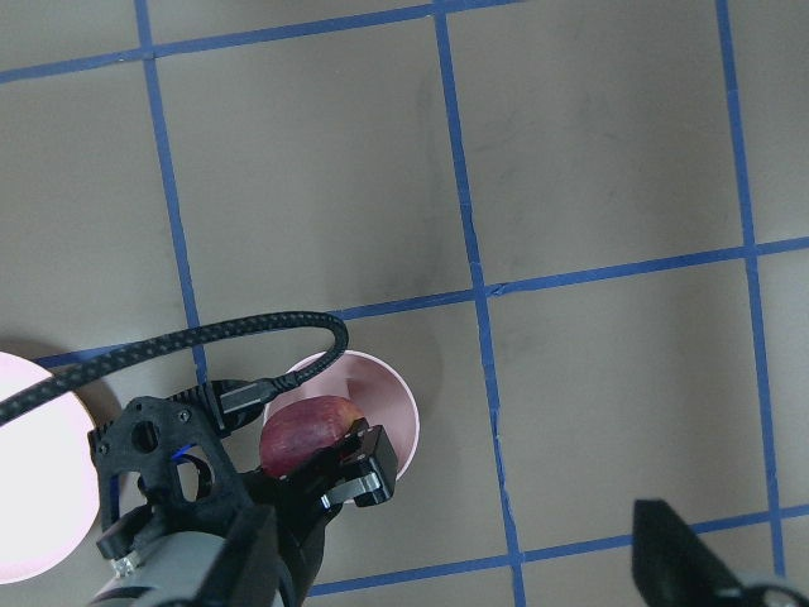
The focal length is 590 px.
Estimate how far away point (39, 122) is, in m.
0.482
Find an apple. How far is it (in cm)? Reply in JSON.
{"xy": [310, 424], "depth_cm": 37.5}
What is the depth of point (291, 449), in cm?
36.8
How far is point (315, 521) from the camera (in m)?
0.305
